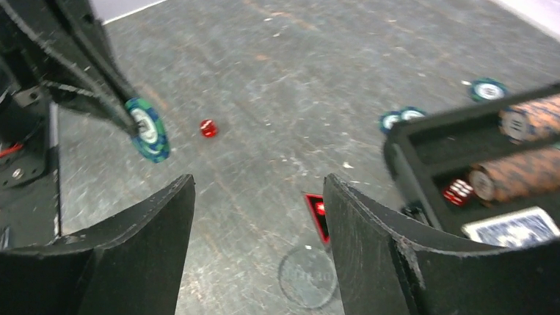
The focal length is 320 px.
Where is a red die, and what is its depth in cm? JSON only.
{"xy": [459, 192], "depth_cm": 29.1}
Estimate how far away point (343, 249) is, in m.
0.114
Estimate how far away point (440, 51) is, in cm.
45.3
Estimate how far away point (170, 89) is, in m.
0.497
